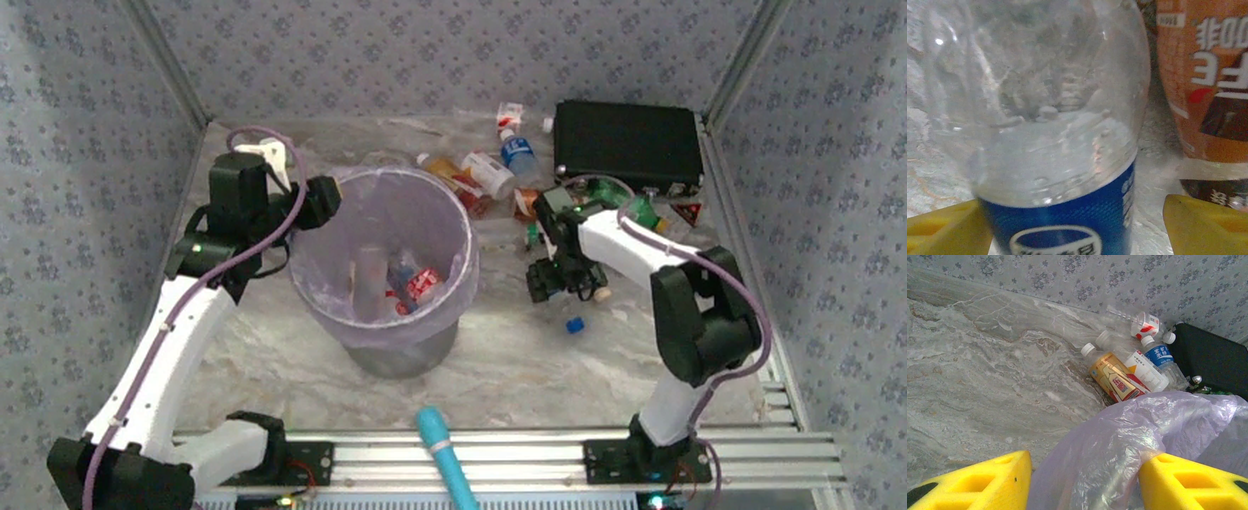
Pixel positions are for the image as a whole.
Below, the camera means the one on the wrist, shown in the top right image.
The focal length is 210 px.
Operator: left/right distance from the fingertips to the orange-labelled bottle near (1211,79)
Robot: Right by 3.8 cm
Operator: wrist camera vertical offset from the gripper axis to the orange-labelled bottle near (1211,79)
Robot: Up by 5.9 cm
